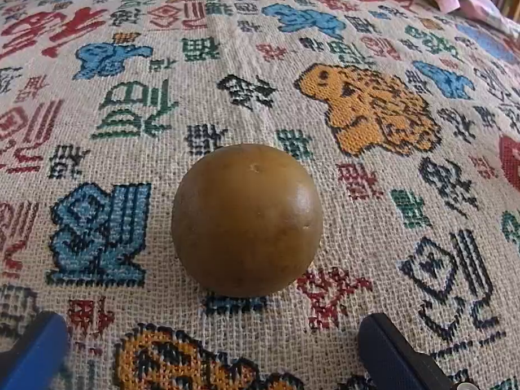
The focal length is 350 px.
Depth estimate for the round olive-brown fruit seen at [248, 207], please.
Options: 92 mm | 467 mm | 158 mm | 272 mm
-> 92 mm
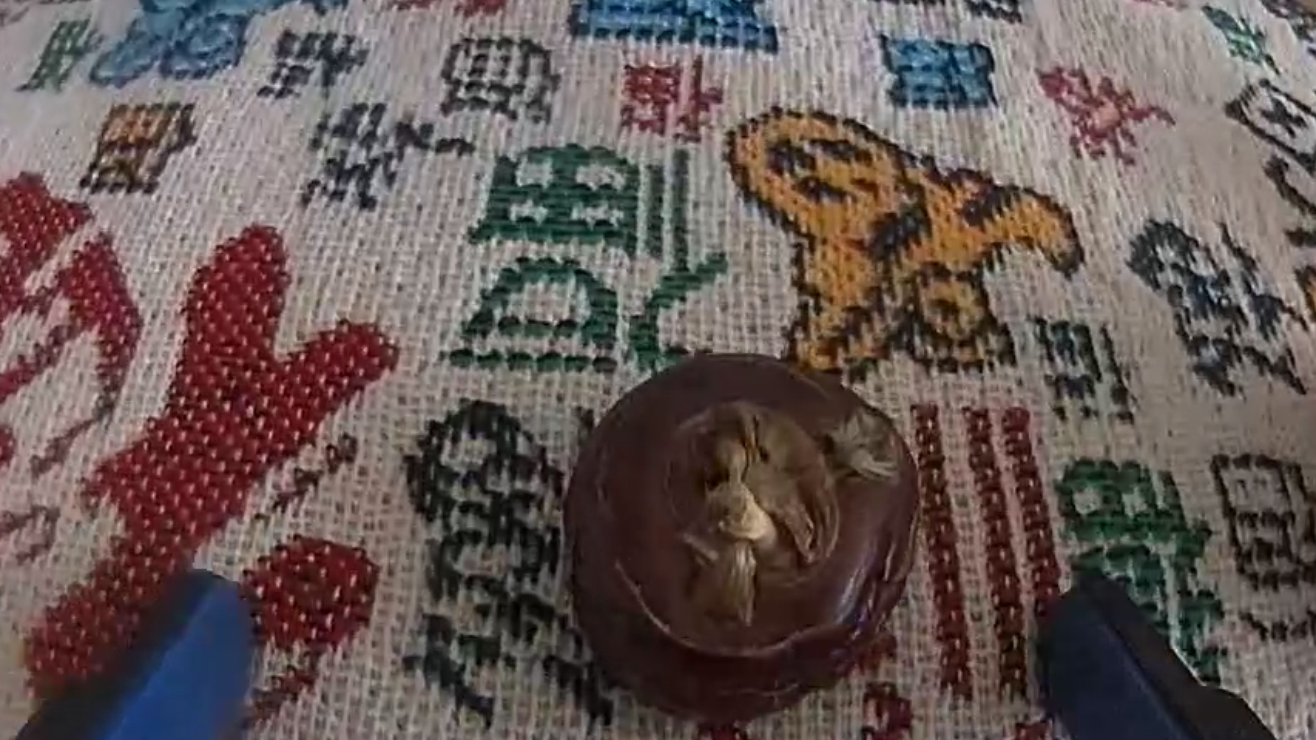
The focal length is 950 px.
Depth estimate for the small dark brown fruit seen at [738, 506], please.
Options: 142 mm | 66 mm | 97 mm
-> 97 mm
